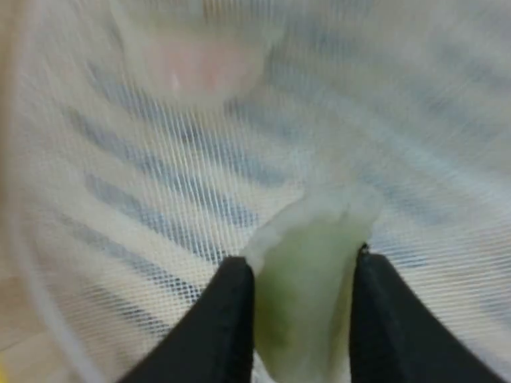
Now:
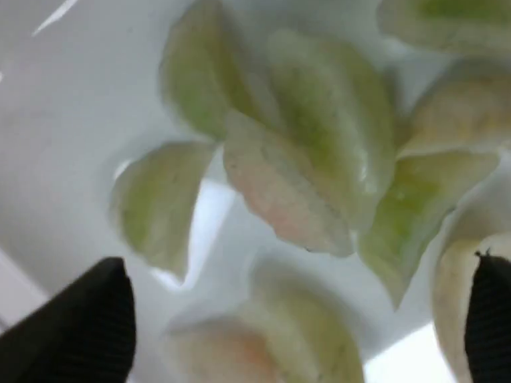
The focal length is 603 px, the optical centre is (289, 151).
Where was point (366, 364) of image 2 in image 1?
out of view
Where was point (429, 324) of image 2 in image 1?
out of view
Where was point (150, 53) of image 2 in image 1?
out of view
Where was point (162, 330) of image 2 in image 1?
out of view
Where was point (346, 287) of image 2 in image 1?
out of view
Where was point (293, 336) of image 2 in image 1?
out of view
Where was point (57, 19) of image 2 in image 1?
out of view
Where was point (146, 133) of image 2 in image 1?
out of view
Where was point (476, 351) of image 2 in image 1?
on the gripper
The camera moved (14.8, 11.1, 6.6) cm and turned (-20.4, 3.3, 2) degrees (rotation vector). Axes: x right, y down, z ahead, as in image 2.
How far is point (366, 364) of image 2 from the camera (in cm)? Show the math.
Same point in image 1: out of view, so can't triangulate
Estimated depth ≈ 21.2 cm
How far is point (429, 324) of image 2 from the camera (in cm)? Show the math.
Same point in image 1: out of view, so can't triangulate
Estimated depth ≈ 20.9 cm
